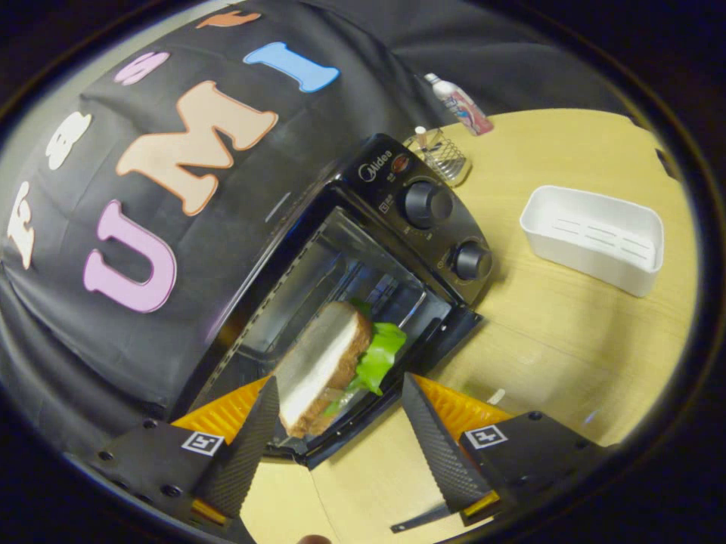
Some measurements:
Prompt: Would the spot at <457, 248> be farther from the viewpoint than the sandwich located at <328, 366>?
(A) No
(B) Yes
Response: B

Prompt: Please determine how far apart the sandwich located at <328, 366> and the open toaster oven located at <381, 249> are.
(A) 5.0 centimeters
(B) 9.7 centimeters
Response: B

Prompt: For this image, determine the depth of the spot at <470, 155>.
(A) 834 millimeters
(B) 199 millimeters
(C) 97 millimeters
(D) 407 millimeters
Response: D

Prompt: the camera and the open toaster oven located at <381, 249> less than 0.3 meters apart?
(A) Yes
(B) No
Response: A

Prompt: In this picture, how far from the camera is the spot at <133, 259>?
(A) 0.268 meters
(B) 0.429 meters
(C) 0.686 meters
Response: B

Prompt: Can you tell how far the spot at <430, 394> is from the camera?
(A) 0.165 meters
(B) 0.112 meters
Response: B

